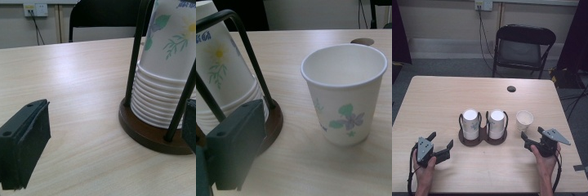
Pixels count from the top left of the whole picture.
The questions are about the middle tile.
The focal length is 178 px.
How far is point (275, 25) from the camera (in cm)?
164.5
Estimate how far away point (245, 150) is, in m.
0.075
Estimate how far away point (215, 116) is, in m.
0.158
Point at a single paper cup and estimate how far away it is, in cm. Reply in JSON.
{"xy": [344, 92], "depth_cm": 12.5}
